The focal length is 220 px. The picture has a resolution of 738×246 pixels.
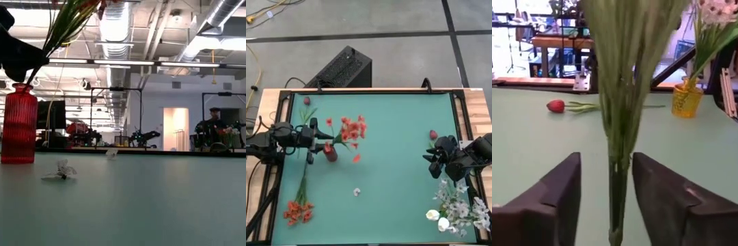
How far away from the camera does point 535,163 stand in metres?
0.389

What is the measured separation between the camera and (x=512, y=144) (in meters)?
0.430

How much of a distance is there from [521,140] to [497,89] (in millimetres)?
323

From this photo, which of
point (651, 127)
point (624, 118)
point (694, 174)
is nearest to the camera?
point (624, 118)

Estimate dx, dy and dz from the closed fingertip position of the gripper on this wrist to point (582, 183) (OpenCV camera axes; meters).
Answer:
(-0.049, 0.079, 0.247)

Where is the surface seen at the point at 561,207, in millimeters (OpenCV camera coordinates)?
(-15, 24, 61)

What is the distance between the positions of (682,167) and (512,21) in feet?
13.051

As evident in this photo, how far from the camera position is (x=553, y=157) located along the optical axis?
1.341 ft

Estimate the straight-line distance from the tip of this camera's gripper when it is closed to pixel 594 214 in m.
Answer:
0.224

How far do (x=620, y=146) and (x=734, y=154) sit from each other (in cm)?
44.0

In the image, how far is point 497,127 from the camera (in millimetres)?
481

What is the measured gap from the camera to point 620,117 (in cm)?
10.6

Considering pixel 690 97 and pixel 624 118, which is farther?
pixel 690 97

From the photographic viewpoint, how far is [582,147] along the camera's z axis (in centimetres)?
44.9

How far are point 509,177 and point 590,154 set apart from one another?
153 millimetres

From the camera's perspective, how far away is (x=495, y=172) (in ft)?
1.163

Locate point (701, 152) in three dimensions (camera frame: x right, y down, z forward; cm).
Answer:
(17.3, 6.1, 47.3)

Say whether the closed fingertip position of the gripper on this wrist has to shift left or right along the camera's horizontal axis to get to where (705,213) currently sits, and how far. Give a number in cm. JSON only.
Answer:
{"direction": "right", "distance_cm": 2.5}

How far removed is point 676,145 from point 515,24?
382.6 cm

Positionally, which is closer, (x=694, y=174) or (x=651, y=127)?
(x=694, y=174)

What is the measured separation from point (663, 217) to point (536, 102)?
0.597 meters

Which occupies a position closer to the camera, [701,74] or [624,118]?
[624,118]

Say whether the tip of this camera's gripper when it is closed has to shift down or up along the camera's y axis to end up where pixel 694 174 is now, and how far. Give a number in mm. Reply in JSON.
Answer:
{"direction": "down", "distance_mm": 71}

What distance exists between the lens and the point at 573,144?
453mm

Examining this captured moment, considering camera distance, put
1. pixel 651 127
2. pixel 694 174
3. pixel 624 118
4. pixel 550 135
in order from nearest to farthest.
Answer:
1. pixel 624 118
2. pixel 694 174
3. pixel 550 135
4. pixel 651 127

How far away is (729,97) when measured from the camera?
0.679 m

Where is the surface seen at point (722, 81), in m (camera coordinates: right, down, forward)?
(0.316, -0.122, 0.700)
